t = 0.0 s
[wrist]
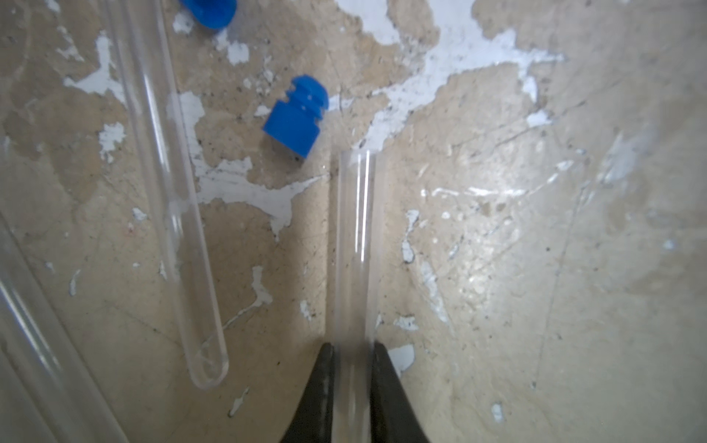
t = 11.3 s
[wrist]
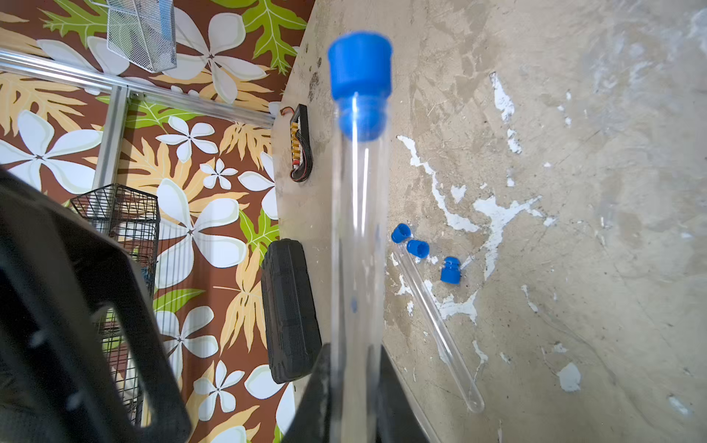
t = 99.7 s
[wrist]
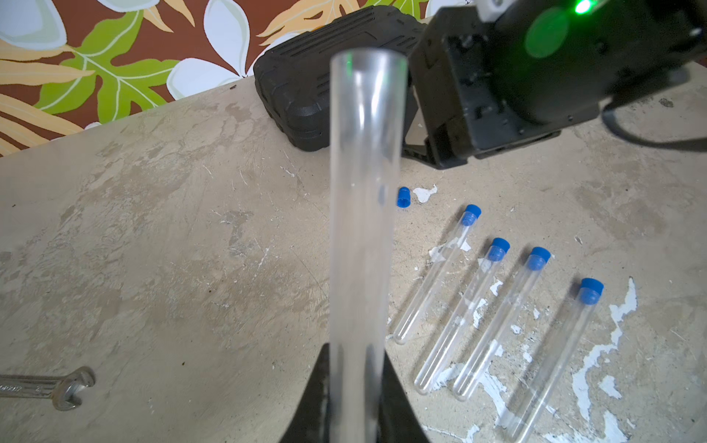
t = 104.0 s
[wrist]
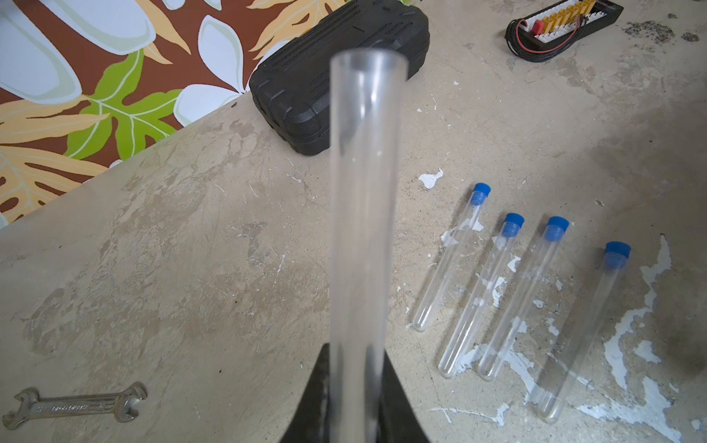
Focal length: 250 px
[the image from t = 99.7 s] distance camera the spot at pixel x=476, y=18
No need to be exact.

About 12cm from the camera.

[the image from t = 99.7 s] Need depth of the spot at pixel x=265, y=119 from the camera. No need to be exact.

It's 37cm away.

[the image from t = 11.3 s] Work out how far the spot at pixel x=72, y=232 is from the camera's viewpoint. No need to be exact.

Looks like 9cm.

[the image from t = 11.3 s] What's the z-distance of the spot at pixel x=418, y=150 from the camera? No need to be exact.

It's 27cm away.

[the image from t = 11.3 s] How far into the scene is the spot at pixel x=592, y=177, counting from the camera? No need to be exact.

Its depth is about 15cm.

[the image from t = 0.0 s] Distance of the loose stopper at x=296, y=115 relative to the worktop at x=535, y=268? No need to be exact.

My estimate is 9cm.

